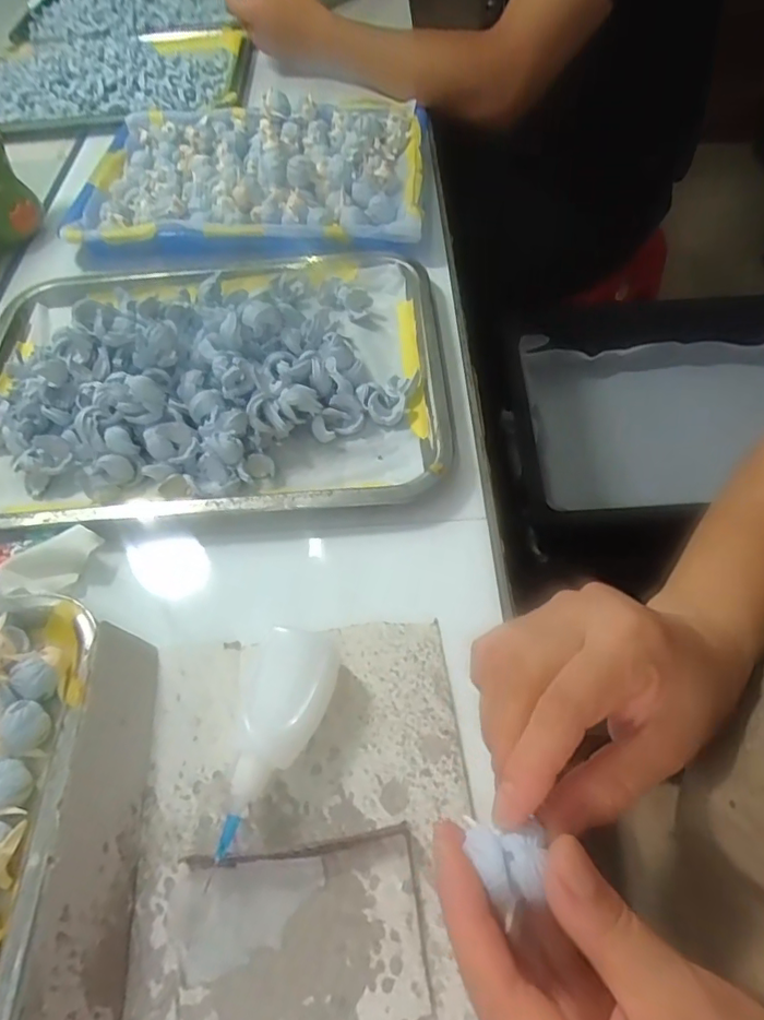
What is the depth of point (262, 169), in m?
0.578
